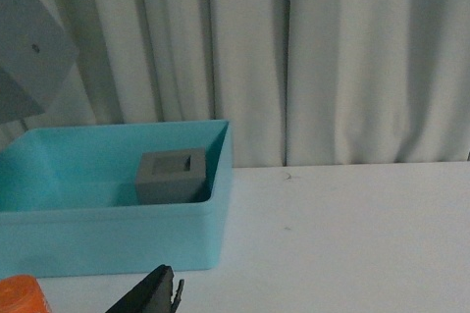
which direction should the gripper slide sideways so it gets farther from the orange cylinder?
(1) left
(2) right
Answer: 2
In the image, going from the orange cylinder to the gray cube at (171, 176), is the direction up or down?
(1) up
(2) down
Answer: 1
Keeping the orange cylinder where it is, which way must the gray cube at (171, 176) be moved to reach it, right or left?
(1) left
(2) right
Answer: 1
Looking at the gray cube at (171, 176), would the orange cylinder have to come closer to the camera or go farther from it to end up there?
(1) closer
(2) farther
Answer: 2
